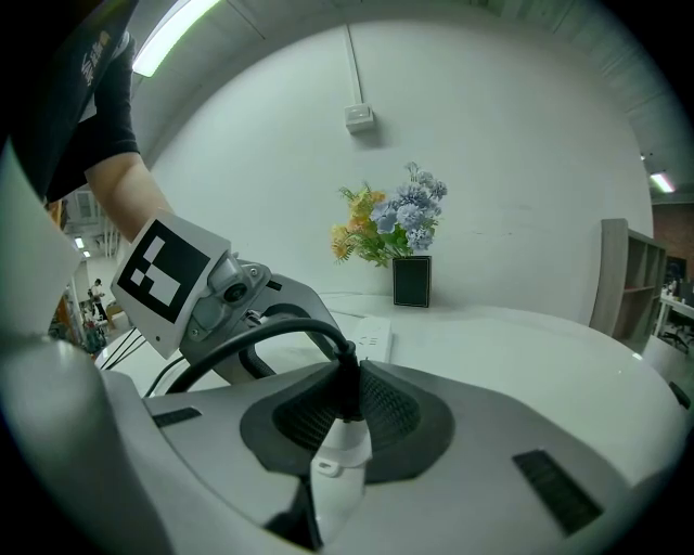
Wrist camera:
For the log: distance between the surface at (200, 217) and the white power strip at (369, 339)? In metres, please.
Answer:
1.079
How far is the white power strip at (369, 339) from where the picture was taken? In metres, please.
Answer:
0.216
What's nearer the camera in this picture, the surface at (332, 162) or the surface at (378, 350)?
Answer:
surface at (378, 350)
